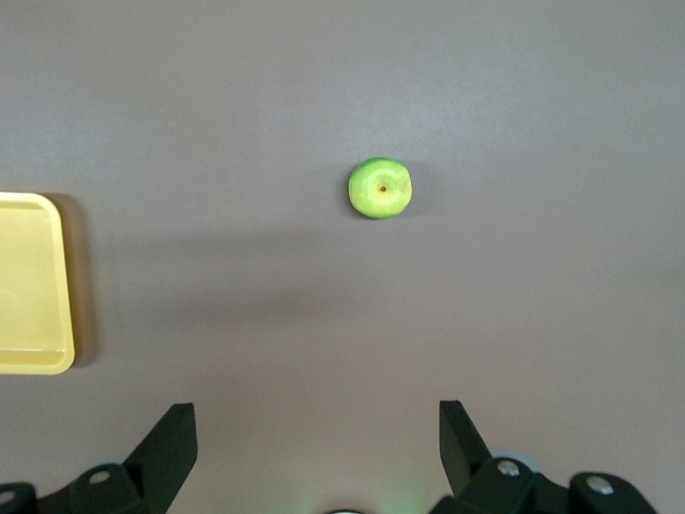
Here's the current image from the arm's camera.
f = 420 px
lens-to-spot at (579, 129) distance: 55.5 cm.
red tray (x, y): Not found.
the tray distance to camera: 60.1 cm.
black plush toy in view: N.
